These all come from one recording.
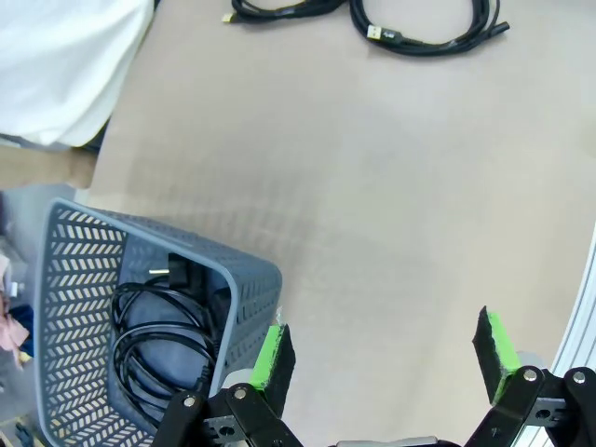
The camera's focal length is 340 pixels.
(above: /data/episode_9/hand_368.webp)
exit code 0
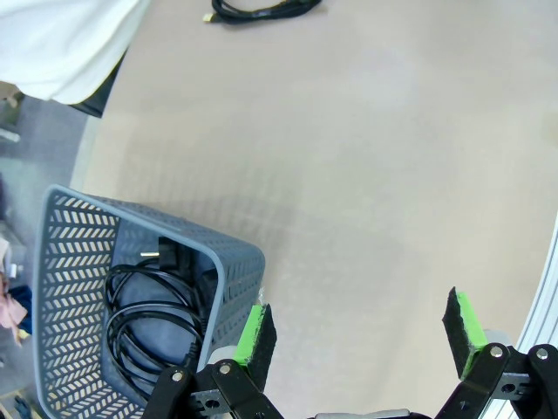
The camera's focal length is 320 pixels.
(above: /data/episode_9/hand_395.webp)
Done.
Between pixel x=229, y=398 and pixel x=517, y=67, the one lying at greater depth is pixel x=517, y=67.
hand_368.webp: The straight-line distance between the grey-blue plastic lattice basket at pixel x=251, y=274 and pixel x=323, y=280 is 9.8cm.
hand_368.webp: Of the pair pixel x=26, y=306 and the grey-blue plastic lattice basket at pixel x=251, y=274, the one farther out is pixel x=26, y=306.
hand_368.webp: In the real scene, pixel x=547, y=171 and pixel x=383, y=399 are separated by 28.4cm, point to point.
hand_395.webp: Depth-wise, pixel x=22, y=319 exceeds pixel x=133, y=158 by 120.0cm.
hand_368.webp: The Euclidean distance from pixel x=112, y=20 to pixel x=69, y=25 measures 6.3cm.
